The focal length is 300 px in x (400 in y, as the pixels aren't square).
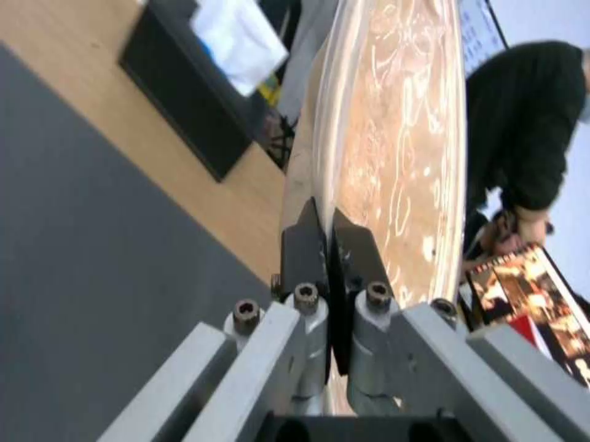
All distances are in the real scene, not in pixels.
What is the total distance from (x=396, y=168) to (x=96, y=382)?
0.274 m

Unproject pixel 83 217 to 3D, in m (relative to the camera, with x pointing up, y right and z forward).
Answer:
(0.004, -0.215, 0.299)

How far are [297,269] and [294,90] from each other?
2.870 meters

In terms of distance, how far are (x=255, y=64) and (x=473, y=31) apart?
219.0 centimetres

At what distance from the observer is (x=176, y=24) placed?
1.353 ft

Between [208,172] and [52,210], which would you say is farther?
[208,172]

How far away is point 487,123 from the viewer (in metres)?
1.003

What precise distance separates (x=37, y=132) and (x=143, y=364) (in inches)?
8.17

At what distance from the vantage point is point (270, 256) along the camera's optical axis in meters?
0.510

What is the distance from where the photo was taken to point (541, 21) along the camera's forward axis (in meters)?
2.169

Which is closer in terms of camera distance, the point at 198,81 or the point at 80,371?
the point at 80,371

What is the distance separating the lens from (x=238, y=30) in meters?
0.444

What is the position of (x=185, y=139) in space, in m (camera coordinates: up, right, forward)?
(0.095, -0.166, 0.448)

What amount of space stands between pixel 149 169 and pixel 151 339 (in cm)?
17.3

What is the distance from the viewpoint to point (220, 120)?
16.76 inches

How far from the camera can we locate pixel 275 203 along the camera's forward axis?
23.47 inches

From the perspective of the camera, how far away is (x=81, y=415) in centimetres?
23.4

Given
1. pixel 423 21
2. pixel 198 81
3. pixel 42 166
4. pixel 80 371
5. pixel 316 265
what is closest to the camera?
pixel 316 265

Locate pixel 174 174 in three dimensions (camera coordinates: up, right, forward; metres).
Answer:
(0.052, -0.172, 0.419)

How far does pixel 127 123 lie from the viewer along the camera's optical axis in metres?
0.394

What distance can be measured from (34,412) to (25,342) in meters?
0.040

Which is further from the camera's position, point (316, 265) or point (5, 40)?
point (5, 40)

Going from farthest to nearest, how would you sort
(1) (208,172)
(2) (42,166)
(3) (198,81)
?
(1) (208,172) > (3) (198,81) > (2) (42,166)
